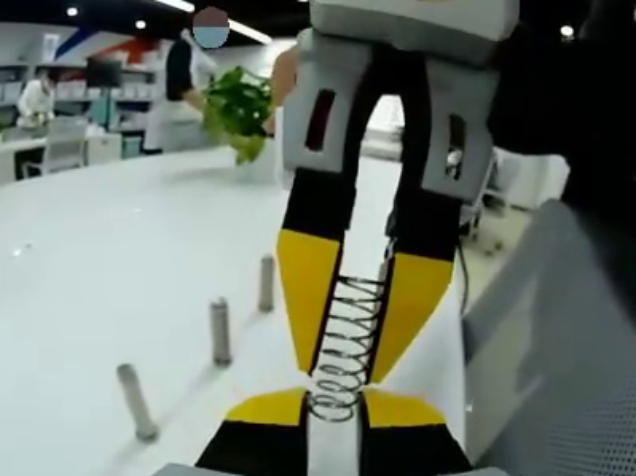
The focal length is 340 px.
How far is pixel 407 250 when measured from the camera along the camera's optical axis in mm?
108

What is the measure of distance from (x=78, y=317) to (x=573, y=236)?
0.459m

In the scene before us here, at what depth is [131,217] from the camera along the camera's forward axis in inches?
22.17

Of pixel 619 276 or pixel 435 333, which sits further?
pixel 435 333

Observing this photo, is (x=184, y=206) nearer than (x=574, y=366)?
No

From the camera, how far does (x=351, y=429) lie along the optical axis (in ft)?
0.672

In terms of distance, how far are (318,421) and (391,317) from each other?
0.148 m

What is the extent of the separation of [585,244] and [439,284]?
0.194m

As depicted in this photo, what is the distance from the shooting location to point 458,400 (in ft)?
0.776

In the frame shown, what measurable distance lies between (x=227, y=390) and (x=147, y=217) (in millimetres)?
456

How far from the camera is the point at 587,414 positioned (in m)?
0.128

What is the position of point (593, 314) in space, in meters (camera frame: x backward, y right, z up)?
(-0.165, 0.182, -0.053)

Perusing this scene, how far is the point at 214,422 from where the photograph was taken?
7.69 inches

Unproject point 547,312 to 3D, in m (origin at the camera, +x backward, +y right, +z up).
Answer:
(-0.217, 0.180, -0.061)

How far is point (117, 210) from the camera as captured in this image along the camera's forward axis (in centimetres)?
59.0

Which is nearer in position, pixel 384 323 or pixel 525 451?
pixel 384 323

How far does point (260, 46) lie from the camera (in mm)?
4695

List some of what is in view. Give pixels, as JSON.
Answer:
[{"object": "steel spring", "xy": [345, 339]}]
